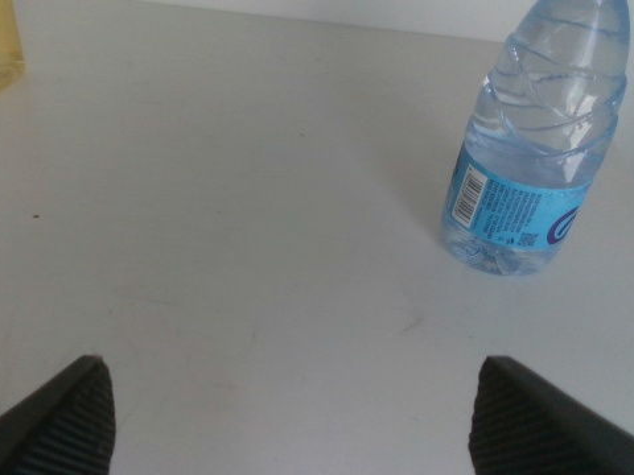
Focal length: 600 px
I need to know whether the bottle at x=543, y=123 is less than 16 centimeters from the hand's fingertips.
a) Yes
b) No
b
